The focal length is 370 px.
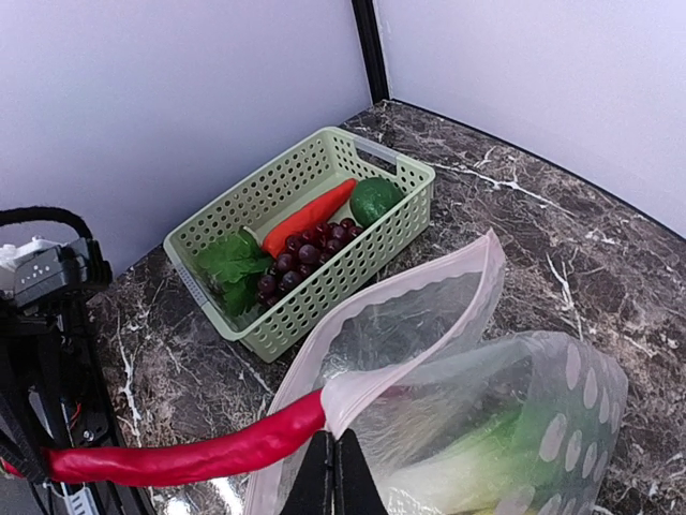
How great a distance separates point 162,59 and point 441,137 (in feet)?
1.556

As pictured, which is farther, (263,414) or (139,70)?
(139,70)

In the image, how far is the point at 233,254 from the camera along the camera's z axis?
420mm

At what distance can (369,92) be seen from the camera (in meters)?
0.755

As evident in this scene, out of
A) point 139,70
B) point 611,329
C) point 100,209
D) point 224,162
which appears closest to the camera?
point 611,329

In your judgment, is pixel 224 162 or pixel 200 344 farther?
pixel 224 162

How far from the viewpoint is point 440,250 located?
17.32 inches

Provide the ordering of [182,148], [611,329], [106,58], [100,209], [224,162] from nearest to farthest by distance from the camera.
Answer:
1. [611,329]
2. [106,58]
3. [100,209]
4. [182,148]
5. [224,162]

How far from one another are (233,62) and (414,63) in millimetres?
340

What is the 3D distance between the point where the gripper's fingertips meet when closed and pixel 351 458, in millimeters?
19

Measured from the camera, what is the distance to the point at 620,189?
430mm

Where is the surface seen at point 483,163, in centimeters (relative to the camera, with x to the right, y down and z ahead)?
(23.4, -14.7, 52.5)

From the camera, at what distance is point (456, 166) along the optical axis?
534 millimetres

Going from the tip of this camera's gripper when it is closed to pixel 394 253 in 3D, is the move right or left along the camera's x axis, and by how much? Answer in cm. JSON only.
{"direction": "right", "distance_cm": 7.4}

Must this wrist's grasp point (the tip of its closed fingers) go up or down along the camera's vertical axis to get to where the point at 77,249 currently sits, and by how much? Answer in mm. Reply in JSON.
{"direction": "up", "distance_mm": 56}

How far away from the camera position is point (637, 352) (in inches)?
11.42

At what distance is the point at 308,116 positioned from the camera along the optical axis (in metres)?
0.691

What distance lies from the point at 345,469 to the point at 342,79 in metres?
0.748

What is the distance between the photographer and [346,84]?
707 mm

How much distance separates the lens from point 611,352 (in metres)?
0.301

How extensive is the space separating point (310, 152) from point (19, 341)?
0.449 metres

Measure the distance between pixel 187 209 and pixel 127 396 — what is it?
34.7 centimetres

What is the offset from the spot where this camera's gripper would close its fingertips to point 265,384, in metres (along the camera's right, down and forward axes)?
(-0.074, 0.084, 0.282)

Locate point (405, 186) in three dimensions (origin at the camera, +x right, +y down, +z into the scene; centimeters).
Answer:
(9.2, -9.2, 45.7)

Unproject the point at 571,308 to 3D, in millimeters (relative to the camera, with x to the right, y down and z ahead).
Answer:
(264, 55, 346)

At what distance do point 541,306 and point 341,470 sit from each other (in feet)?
1.201

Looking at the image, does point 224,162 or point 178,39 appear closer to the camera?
point 178,39
